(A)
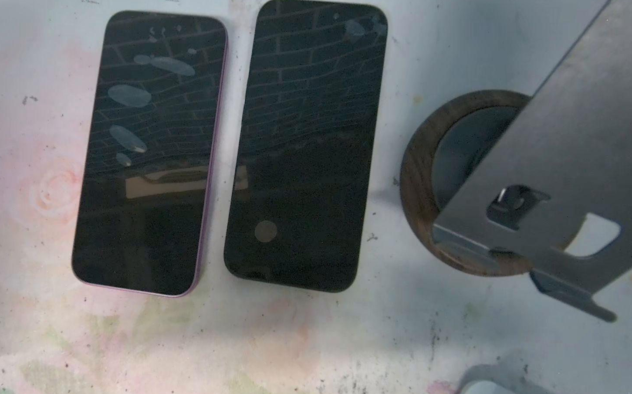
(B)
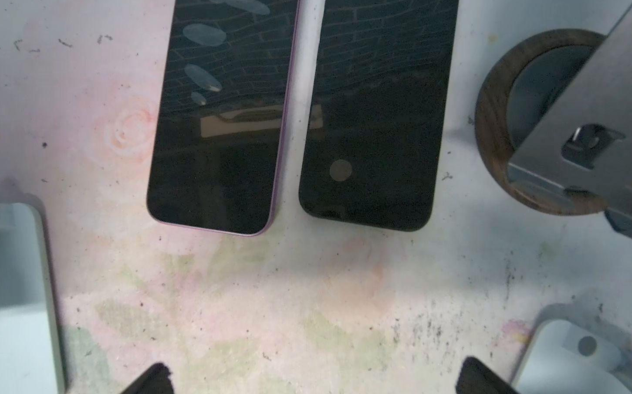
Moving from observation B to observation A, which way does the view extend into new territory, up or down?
Up.

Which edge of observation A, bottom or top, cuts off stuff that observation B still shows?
Bottom.

